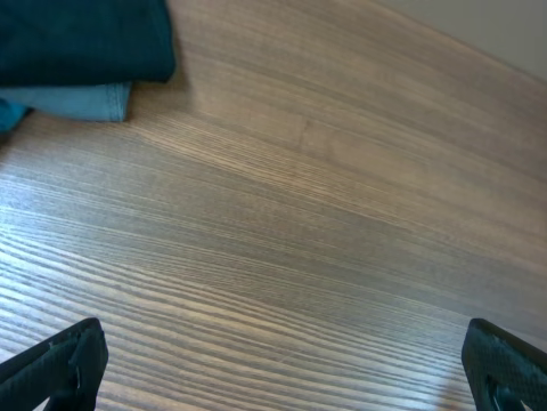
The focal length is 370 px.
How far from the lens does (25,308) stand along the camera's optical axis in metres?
0.280

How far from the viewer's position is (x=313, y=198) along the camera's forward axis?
0.397 m

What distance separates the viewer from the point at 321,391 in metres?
0.319

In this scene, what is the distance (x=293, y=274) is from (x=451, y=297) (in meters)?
0.186

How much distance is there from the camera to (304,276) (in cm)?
35.7

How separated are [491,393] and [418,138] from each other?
44.6cm

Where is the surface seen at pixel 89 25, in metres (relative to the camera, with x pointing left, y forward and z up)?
(0.150, 0.305, 0.146)

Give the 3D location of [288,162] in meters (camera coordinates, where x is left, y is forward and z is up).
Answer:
(-0.017, 0.406, 0.047)

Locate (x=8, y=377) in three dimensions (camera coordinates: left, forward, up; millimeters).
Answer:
(46, 66, -30)

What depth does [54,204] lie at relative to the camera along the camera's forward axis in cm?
31.6

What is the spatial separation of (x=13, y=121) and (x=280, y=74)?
28.1 centimetres

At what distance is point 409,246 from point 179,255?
0.249 meters

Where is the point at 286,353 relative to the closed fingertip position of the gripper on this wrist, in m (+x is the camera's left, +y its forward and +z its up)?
(-0.009, 0.228, -0.096)

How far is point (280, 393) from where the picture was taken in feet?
1.014

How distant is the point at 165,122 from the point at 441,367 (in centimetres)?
37.1

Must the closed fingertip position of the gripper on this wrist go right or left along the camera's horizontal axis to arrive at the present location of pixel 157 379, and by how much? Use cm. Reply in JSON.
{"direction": "left", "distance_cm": 9.2}

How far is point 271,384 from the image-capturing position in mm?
310

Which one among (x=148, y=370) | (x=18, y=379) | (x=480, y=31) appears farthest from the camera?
(x=480, y=31)

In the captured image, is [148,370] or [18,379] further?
[148,370]

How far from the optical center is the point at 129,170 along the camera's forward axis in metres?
0.348

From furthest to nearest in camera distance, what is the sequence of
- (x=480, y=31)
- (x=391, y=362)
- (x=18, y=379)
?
1. (x=480, y=31)
2. (x=391, y=362)
3. (x=18, y=379)

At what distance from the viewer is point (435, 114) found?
0.513 metres

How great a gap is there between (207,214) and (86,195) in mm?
106

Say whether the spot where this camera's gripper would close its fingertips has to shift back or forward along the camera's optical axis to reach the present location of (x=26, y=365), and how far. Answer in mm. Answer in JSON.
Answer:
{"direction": "back", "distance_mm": 25}

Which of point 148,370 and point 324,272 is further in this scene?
point 324,272

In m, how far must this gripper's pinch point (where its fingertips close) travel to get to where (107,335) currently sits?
0.243

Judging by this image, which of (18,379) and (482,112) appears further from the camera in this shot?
(482,112)
